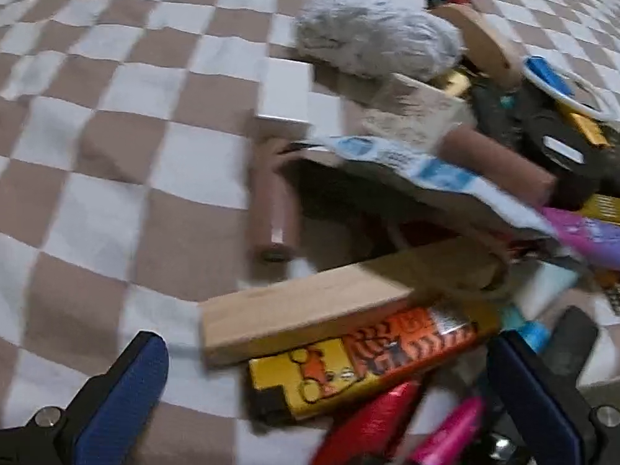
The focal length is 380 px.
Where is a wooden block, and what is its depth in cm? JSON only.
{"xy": [253, 322], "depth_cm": 10.7}
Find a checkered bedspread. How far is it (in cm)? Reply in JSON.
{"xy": [39, 194], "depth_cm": 12.6}
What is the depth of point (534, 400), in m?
0.08
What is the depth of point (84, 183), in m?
0.13
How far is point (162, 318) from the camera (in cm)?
11.4
